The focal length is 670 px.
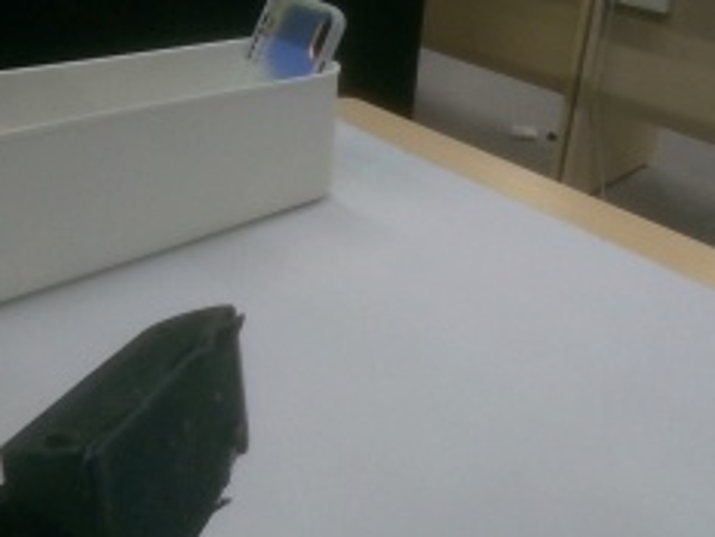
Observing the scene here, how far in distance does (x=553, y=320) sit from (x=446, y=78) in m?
2.81

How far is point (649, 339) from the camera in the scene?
0.36m

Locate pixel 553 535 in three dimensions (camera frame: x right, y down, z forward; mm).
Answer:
(78, 106, 253)

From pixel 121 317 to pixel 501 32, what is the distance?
1819mm

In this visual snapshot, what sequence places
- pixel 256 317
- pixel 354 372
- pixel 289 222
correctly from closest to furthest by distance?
pixel 354 372, pixel 256 317, pixel 289 222

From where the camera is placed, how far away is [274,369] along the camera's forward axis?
1.115 ft

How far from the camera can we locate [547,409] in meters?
0.31

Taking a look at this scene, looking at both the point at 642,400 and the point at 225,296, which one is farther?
the point at 225,296

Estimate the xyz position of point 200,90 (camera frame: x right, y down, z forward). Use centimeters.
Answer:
(-10.9, -12.6, 50.1)

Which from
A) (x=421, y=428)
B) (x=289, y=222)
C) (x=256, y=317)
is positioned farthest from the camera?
(x=289, y=222)

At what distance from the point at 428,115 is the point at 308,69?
2.23 m

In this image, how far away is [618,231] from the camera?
1.673ft

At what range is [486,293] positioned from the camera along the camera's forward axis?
0.40m

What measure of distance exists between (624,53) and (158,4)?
1.19 m

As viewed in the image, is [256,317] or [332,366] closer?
[332,366]

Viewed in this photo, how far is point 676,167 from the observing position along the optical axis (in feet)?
7.65

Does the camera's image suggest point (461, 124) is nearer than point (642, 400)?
No

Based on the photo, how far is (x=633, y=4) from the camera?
1636 mm

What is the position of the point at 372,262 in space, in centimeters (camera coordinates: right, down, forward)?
(1.1, -0.4, 42.7)

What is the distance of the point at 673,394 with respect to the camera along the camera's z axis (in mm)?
322

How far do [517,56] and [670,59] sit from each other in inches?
18.32

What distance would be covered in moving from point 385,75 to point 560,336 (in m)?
1.27

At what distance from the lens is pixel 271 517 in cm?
26.6
